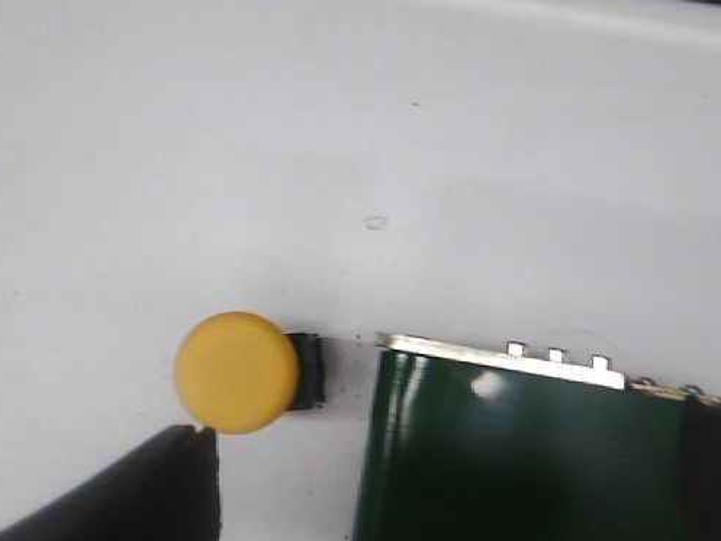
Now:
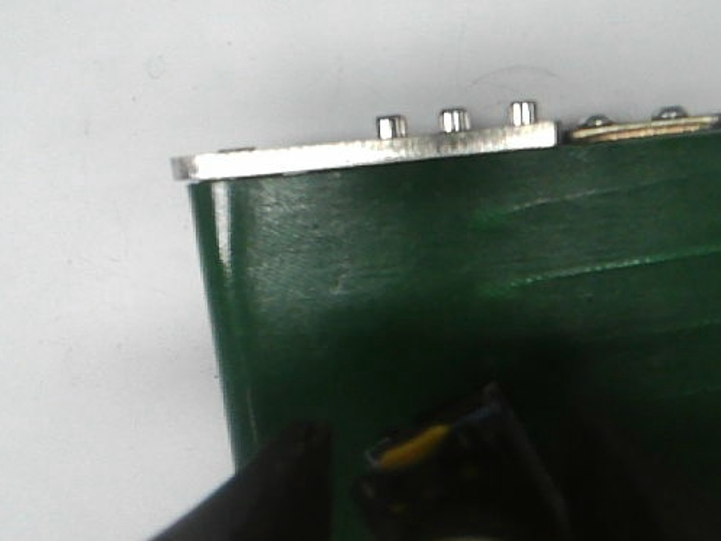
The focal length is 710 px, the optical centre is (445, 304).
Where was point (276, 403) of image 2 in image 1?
[394, 510]
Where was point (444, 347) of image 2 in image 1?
[518, 500]
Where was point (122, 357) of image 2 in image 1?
[244, 458]
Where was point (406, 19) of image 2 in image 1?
[519, 280]
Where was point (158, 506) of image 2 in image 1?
out of view
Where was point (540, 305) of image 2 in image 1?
[588, 488]
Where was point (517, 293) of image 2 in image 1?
[574, 476]
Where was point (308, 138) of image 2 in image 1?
[431, 338]
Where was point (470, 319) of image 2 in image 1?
[540, 485]
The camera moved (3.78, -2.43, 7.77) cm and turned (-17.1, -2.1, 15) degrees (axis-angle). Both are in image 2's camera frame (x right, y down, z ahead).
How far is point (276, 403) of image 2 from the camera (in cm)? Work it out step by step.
Same point in image 1: (394, 510)
Lens distortion: small
Corrected for the turn = (394, 510) rotated by (17.1, 2.1, -15) degrees = (447, 297)
Parallax in x = 447 - 276 = 171 px
Pixels from centre = 447 - 445 = 2 px
Depth = (focal length * move right - pixels from centre * move ahead) / parallax = (710 * 3.78 - 2 * 7.77) / 171 = (2683.8 - 15.54) / 171 = 2668.26 / 171 = 15.6 cm
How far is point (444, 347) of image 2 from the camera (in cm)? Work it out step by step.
Same point in image 1: (518, 500)
Lens distortion: small
Corrected for the turn = (518, 500) rotated by (17.1, 2.1, -15) degrees = (561, 258)
Parallax in x = 561 - 444 = 117 px
Pixels from centre = 561 - 445 = 116 px
Depth = (focal length * move right - pixels from centre * move ahead) / parallax = (710 * 3.78 - 116 * 7.77) / 117 = (2683.8 - 901.32) / 117 = 1782.48 / 117 = 15.2 cm
